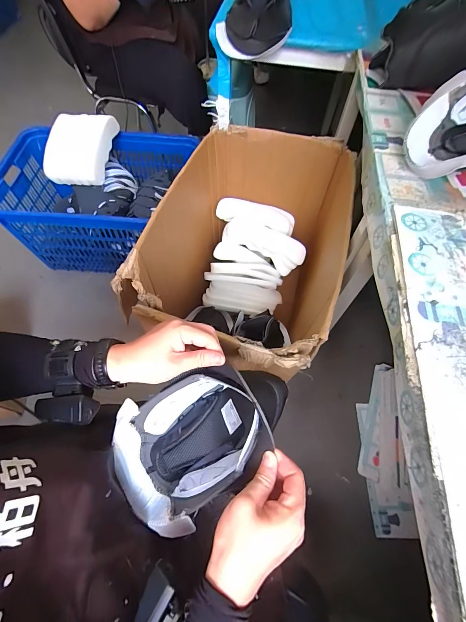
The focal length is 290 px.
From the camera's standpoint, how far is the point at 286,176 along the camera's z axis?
1.008 metres

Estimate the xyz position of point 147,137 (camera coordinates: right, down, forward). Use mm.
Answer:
(-347, -706, 1179)

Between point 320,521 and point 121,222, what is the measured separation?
3.746 ft

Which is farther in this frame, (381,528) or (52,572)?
(381,528)

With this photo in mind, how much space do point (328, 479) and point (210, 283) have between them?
76.6cm

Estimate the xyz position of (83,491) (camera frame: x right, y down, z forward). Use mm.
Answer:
(-165, 199, 321)

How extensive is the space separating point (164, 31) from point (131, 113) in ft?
1.087

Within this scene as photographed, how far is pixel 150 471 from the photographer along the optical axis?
44.1cm

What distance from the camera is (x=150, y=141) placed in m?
1.185

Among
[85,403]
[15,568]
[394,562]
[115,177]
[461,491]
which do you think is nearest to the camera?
[15,568]

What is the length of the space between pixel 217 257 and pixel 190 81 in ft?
2.366

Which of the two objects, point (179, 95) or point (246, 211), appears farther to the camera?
point (179, 95)

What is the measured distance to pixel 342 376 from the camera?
1.125 m

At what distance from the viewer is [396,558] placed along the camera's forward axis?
815 mm

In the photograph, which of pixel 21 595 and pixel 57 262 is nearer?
pixel 21 595

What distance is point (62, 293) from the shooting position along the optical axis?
137.2 cm

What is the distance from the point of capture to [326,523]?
0.902m

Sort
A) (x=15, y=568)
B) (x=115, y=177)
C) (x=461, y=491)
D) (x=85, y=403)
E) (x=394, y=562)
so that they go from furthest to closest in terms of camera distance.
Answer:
(x=115, y=177) → (x=394, y=562) → (x=85, y=403) → (x=461, y=491) → (x=15, y=568)

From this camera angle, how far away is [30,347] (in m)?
0.365

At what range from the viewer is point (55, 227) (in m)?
1.044

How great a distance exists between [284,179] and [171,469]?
951 millimetres

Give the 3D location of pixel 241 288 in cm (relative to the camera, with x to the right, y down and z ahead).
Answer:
(2.9, -7.9, 103.1)

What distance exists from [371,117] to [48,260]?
1.233m
